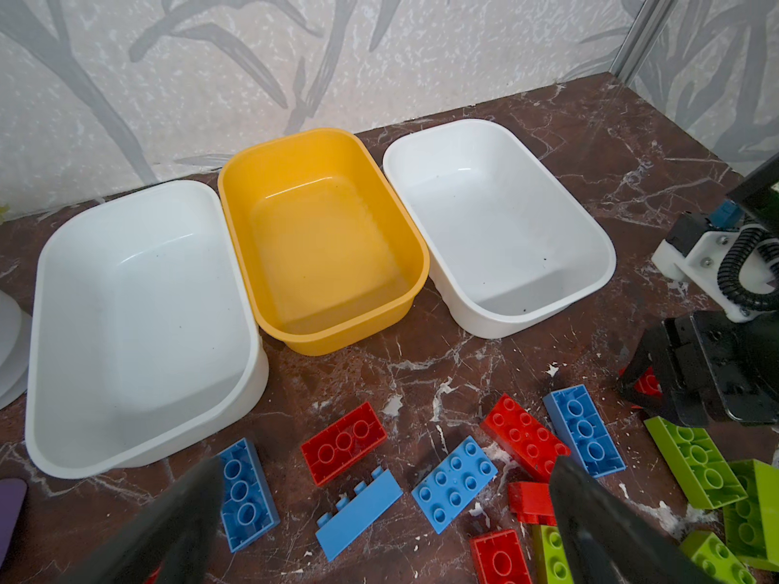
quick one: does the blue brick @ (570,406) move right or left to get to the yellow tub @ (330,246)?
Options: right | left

left

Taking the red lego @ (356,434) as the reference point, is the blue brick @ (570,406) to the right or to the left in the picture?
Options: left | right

right

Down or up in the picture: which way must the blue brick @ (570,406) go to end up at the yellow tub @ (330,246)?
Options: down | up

up

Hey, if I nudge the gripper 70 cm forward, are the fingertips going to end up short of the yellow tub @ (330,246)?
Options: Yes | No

No

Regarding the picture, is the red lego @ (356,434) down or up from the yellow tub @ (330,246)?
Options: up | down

down

